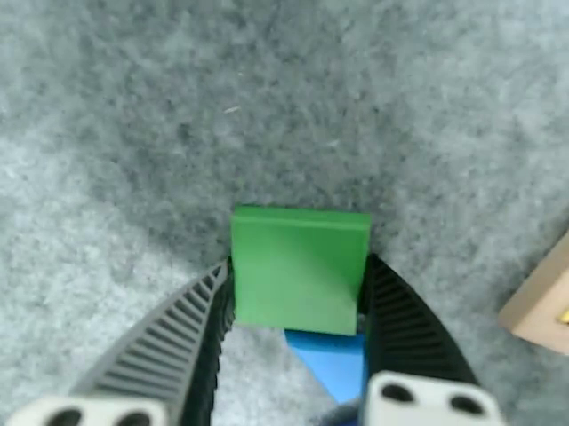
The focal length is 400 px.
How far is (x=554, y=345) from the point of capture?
0.130 m

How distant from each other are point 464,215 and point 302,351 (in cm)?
6.4

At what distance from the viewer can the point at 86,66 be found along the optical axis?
103 mm

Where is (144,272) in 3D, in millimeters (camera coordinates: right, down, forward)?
(-42, 20, 129)

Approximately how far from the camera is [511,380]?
14.7 centimetres

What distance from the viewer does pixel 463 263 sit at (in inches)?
4.96

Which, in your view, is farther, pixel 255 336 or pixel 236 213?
pixel 255 336

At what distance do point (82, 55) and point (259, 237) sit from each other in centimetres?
6.5

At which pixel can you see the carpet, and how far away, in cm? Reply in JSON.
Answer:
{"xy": [267, 106], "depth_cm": 10.6}

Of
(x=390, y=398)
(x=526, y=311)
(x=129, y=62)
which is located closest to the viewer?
(x=390, y=398)

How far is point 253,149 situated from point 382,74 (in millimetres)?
39

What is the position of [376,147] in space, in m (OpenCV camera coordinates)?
(0.028, -0.017, 0.111)

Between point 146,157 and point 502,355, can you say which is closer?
point 146,157

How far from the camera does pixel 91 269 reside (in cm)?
12.8

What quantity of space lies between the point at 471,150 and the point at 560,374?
9.8cm

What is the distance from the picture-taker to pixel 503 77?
0.104 meters

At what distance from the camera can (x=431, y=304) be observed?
134 mm

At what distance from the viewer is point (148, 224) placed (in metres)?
0.122
